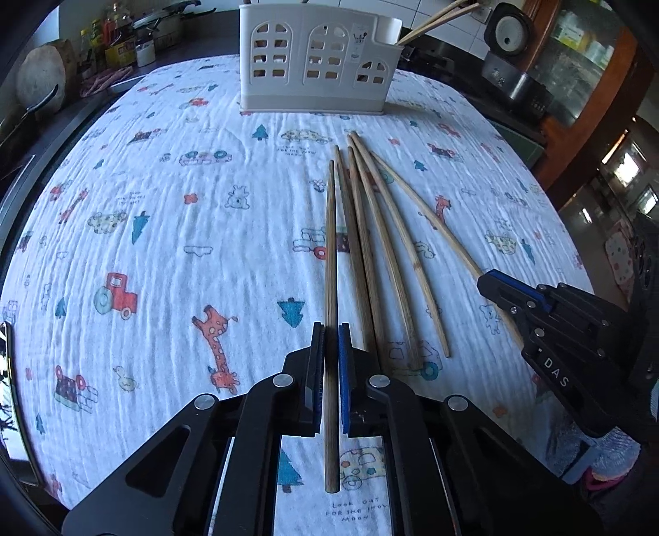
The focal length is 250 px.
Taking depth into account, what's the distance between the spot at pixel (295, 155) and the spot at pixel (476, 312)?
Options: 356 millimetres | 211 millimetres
211 millimetres
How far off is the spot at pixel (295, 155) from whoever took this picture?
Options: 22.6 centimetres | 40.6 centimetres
22.6 centimetres
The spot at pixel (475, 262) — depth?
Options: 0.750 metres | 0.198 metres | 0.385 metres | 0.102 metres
0.198 metres
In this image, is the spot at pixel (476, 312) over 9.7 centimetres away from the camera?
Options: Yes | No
Yes
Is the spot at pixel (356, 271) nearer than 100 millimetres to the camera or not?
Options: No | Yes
No
